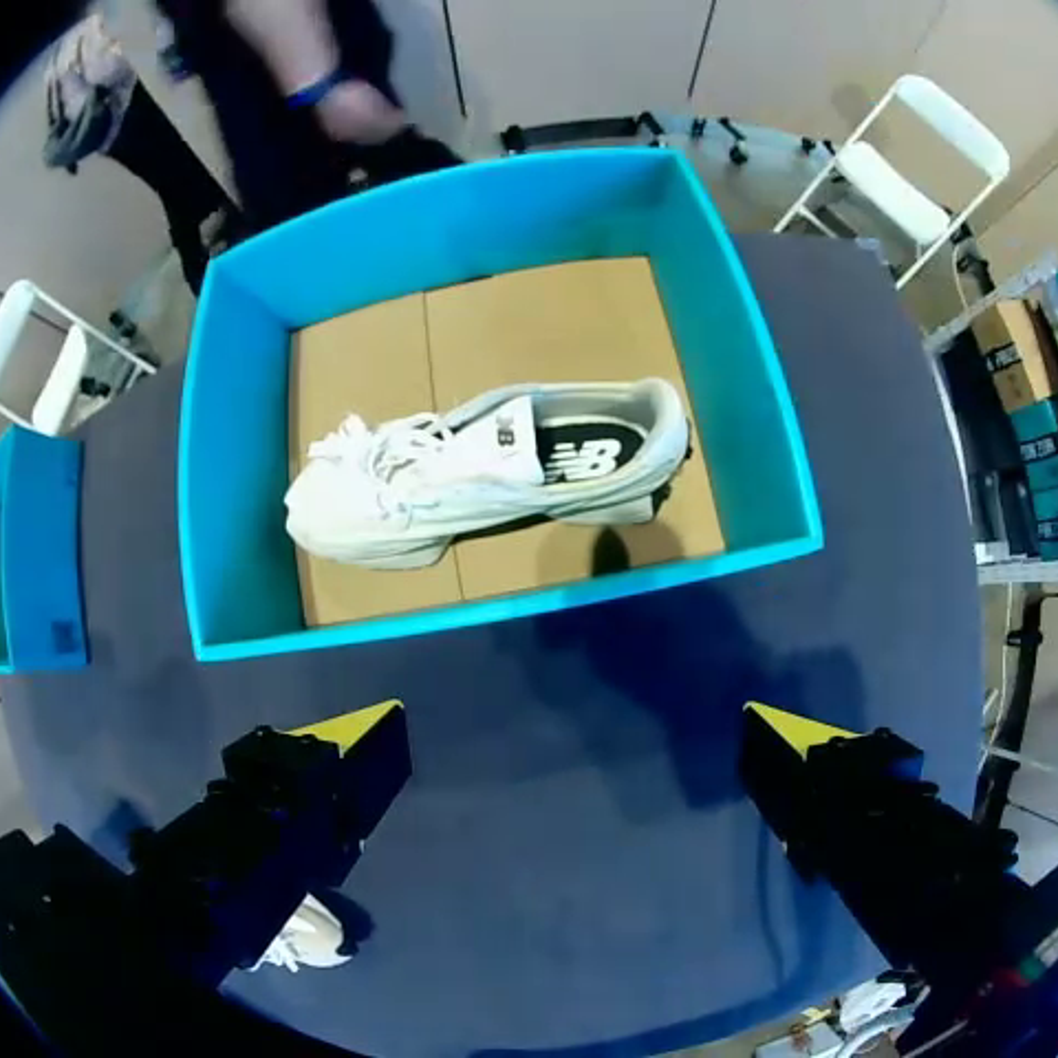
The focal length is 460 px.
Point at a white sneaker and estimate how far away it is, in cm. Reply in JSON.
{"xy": [384, 497], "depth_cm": 26.8}
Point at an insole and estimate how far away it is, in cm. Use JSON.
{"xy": [580, 450], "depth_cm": 31.8}
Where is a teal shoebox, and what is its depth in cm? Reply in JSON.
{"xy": [556, 208], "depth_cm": 29.6}
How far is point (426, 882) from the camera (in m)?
0.331
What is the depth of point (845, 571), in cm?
36.4
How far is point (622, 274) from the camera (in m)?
0.374
